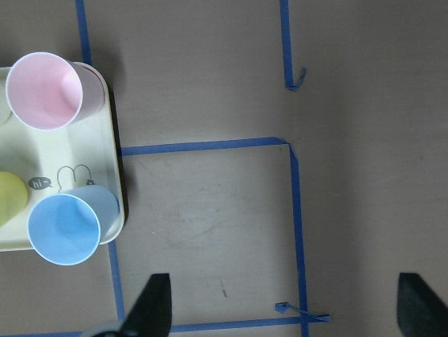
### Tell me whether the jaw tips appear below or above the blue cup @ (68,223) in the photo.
Below

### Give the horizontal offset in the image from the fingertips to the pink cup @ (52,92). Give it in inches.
Left 10.1 in

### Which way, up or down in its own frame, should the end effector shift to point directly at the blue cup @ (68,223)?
Down

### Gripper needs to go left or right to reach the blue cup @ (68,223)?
Left

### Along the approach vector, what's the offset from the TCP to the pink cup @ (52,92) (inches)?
Approx. 11.2 in

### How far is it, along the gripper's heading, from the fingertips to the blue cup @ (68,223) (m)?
Approx. 0.278 m

